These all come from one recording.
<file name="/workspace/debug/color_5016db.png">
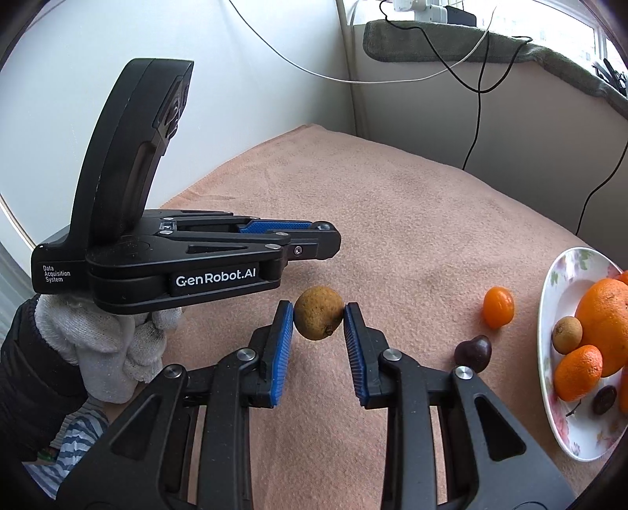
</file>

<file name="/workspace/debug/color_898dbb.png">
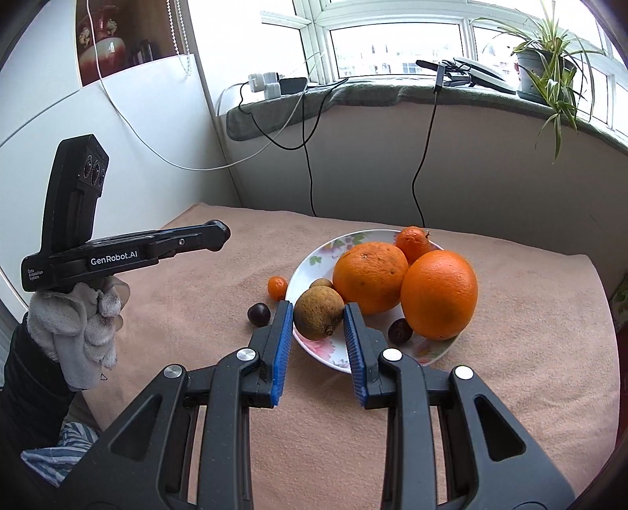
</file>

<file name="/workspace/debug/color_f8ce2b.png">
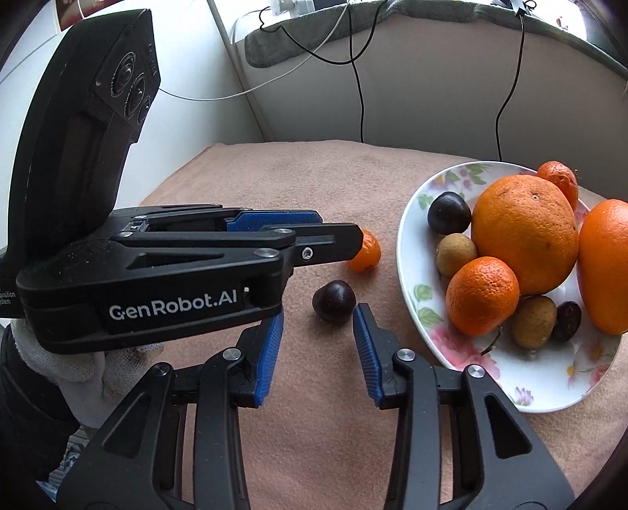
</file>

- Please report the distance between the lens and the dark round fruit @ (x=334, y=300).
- Around 131 millimetres.
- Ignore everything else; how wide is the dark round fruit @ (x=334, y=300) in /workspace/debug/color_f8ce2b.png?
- Around 25 millimetres.
